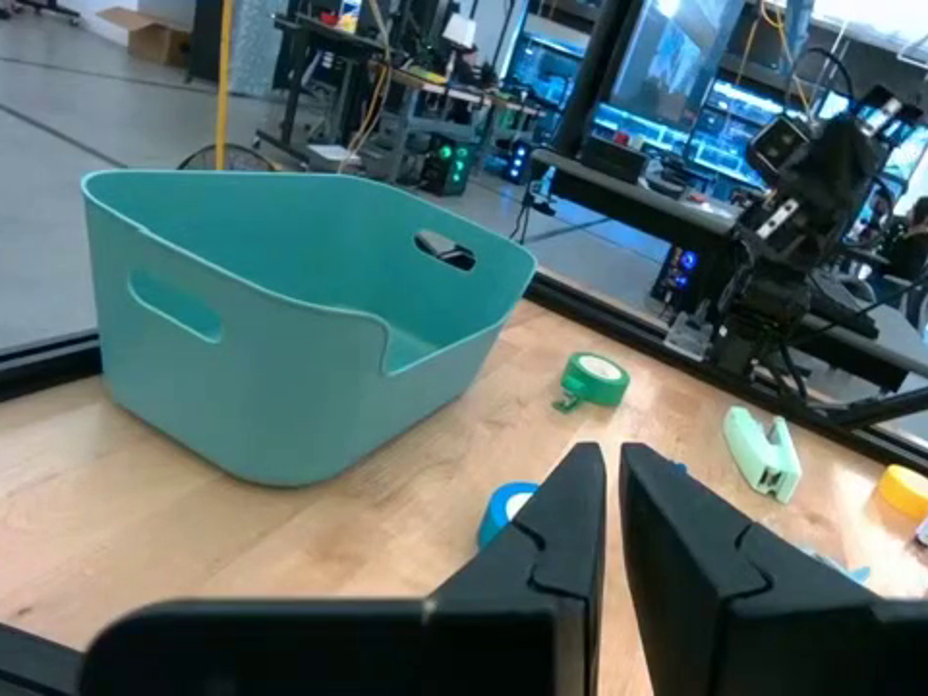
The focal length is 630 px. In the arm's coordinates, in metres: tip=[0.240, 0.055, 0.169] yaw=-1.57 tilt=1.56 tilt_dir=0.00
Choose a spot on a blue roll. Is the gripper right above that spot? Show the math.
Blue roll: at (503, 495)
Spot straight below the gripper: below the picture
Error right in the picture ~ 0.013 m
Error up in the picture ~ 0.208 m
Picture right, in the arm's axes = (cos(yaw), sin(yaw)) = (cos(-1.57), sin(-1.57)) = (0.001, -1.000)
Picture up, in the arm's axes = (-sin(yaw), cos(yaw)) = (1.000, 0.001)
Move = error right * picture right + error up * picture up = 0.013 * (0.001, -1.000) + 0.208 * (1.000, 0.001) = (0.208, -0.013) m
Target = tip + move = (0.240, 0.055) + (0.208, -0.013) = (0.448, 0.042) m
Distance to move = sqrt(0.208**2 + (-0.013)**2) = 0.208 m
Lined up (within 0.02 m)? 0.208 >= 0.02, so no
